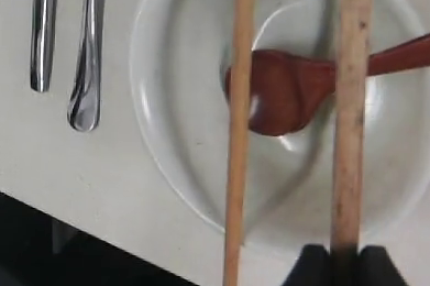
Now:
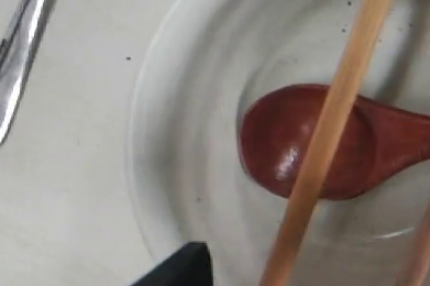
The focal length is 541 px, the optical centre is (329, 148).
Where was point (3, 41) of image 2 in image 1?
[80, 57]
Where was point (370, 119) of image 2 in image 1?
[292, 70]
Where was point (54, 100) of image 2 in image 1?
[118, 91]
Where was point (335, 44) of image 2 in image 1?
[275, 14]
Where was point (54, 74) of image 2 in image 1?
[114, 73]
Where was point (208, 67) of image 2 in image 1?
[180, 54]
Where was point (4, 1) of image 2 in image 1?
[74, 29]
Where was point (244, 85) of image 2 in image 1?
[219, 58]
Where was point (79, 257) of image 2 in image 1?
[160, 197]
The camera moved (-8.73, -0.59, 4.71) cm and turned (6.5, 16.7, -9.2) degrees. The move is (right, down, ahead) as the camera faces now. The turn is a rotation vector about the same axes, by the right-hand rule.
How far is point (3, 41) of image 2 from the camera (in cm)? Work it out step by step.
Match in image 1: (80, 57)
Lens distortion: too large to triangulate
Estimated depth ~ 20.8 cm
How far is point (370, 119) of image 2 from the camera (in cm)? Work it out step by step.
Match in image 1: (292, 70)
Lens distortion: small
With the camera's turn undone = (292, 70) rotated by (-6.5, -16.7, 9.2) degrees = (136, 111)
Parallax in x = 136 - 370 = -234 px
Pixels from centre = 136 - 329 = -193 px
Depth = (focal length * move right - pixels from centre * move ahead) / parallax = (541 * (-8.73) - (-193) * 4.71) / (-234) = (-4722.93 - (-909.03)) / (-234) = -3813.9 / (-234) = 16.3 cm
